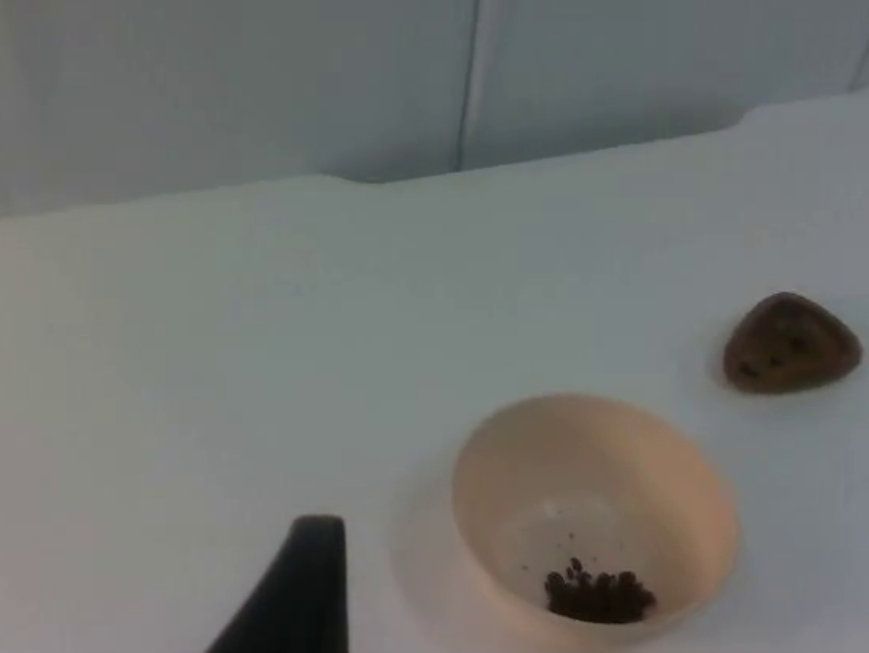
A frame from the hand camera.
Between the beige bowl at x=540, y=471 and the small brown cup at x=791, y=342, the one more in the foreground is the beige bowl.
